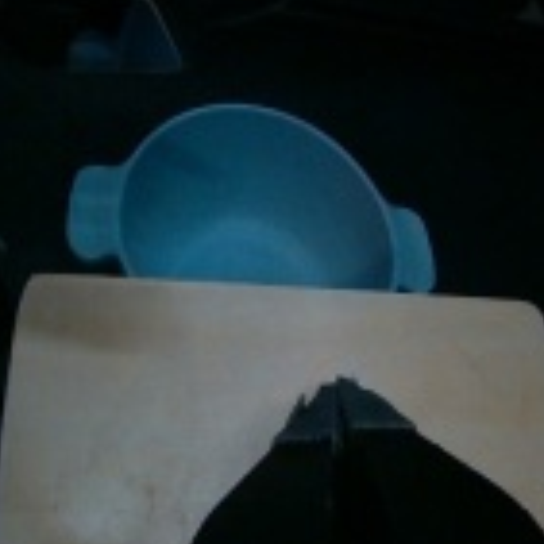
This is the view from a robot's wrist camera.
- depth from camera for point <148, 468>
- 0.141 m
- depth from camera for point <156, 461>
- 0.143 m
- depth from camera for point <17, 495>
- 0.132 m
- depth from camera for point <133, 372>
- 0.154 m
- depth from camera for point <464, 507>
- 0.085 m
